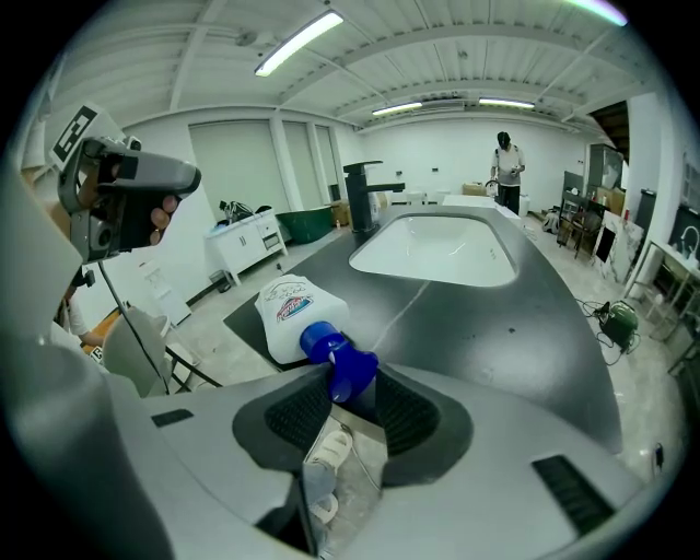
Q: Depth to point <200, 321>, please. A rough figure will do. Tell me briefly.
A: Roughly 1.6 m.
Q: Need the camera-distance difference: point <223, 161> minus point <473, 312>. A rough figure will do. Tell me briefly.
A: Point <223, 161> is farther by 1.8 m.
Q: What's the depth to the blue cap near <340, 362>? A rough figure will do. Tell me briefly.
A: 0.1 m from the camera.
Q: Estimate depth: point <311, 188>. A rough figure will do. Tell me briefly.
A: Around 3.6 m.
